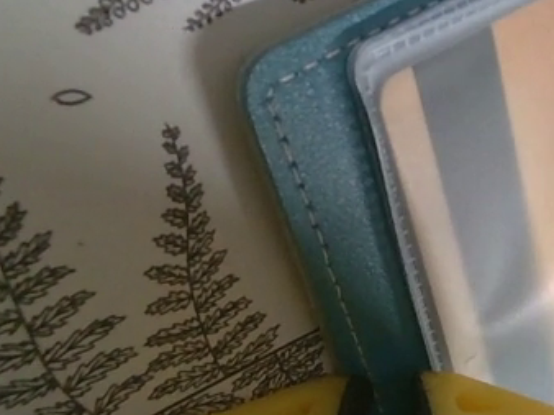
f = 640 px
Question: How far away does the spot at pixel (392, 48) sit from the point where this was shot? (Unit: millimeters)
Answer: 70 mm

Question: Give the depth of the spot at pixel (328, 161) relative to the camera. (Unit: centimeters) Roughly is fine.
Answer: 8 cm

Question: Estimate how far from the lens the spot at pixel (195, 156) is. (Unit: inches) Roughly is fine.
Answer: 3 in

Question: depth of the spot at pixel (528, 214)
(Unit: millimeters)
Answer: 87 mm

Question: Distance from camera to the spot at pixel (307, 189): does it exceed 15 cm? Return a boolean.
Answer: False

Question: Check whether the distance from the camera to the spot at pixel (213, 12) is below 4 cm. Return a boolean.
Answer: False

